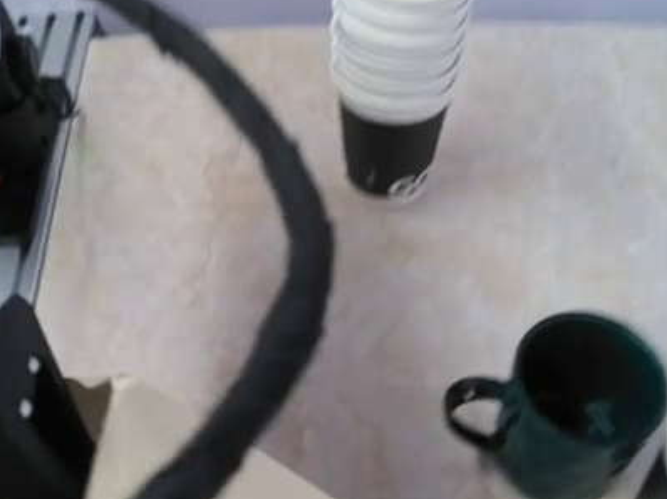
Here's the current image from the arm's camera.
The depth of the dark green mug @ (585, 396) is 0.504 m.
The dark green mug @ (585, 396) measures 0.110 m across.
